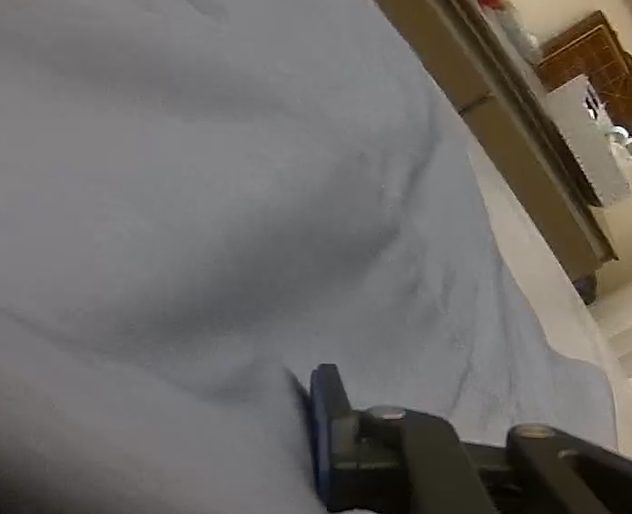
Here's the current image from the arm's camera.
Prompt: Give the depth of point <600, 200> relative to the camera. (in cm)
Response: Approximately 149 centimetres.

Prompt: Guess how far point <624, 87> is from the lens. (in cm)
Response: Approximately 167 centimetres.

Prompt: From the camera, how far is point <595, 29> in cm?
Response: Approximately 159 centimetres.

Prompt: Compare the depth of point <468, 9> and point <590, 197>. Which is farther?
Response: Point <590, 197>.

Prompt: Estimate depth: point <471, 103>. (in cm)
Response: Approximately 142 centimetres.

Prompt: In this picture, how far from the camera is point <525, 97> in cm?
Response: Approximately 142 centimetres.

